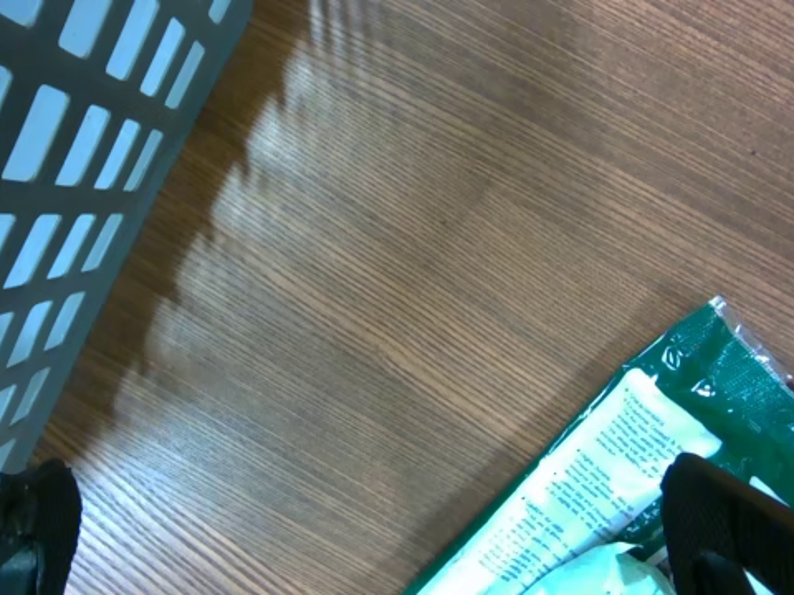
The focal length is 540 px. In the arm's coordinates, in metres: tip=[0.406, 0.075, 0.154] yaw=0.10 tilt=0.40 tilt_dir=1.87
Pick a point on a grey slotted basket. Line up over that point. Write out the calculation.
Grey slotted basket: pixel (30, 98)
Spot straight below the gripper: (409, 346)
Gap right in the image: about -0.096 m
Gap up in the image: about 0.082 m
Image right, in the arm's axes = (cos(yaw), sin(yaw)) = (cos(0.10), sin(0.10)) = (0.995, 0.100)
Image up, in the arm's axes = (-sin(yaw), cos(yaw)) = (-0.100, 0.995)
Move = gap right * image right + gap up * image up = -0.096 * (0.995, 0.100) + 0.082 * (-0.100, 0.995) = (-0.104, 0.072) m
New position = tip + move = (0.406, 0.075) + (-0.104, 0.072) = (0.302, 0.147) m
Length of the move = sqrt((-0.104)^2 + 0.072^2) = 0.126 m
Lined up before the move (within 0.02 m)? 0.126 >= 0.02, so no
